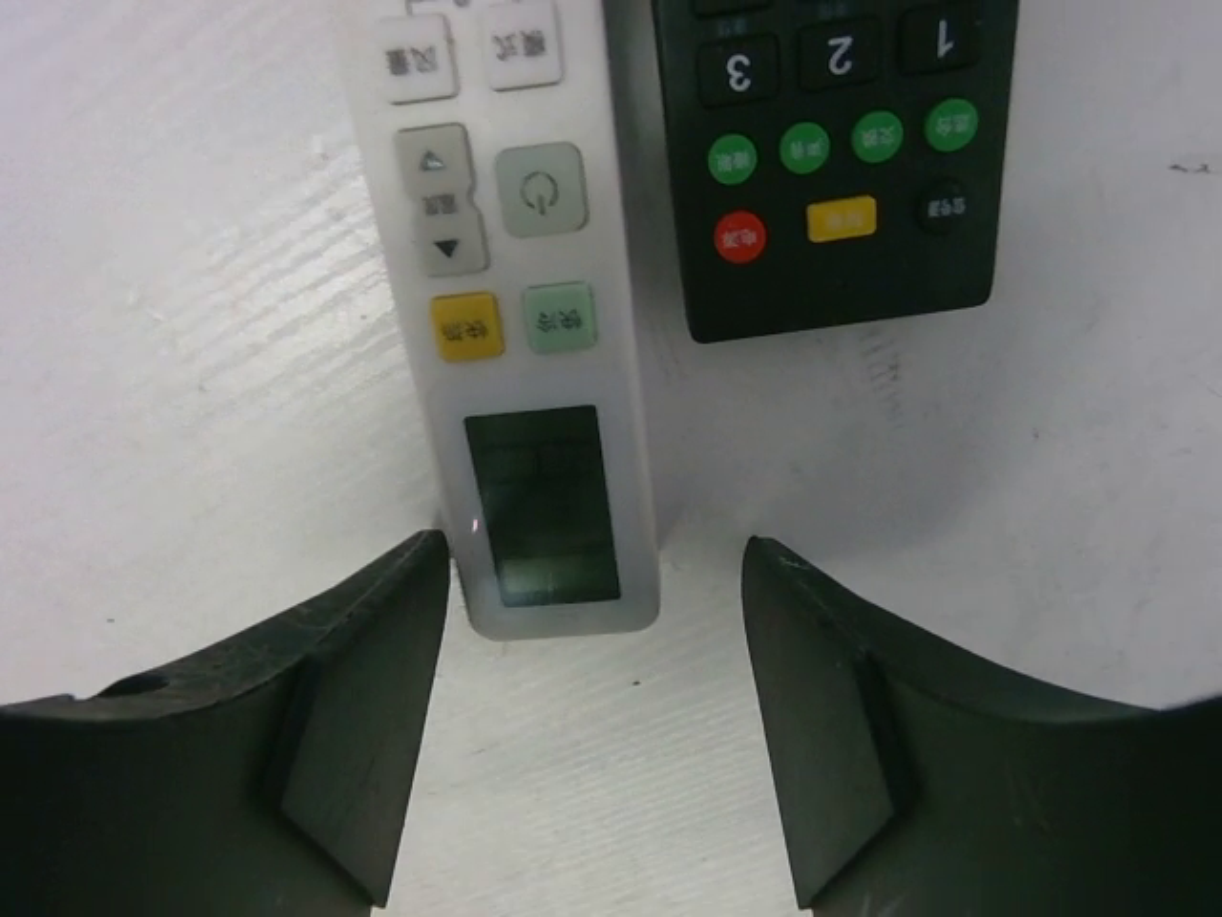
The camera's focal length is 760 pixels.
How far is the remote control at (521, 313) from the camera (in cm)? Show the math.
Physical span ≈ 3.4 cm
Edge pixels: (402, 325), (630, 303)
Span in the image = √((630 − 402)² + (325 − 303)²) = 229 px
Depth = focal length × physical span / span in the image = 760 × 3.4 / 229 = 11.3 cm
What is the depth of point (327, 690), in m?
0.086
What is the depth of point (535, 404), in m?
0.117
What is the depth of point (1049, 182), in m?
0.118
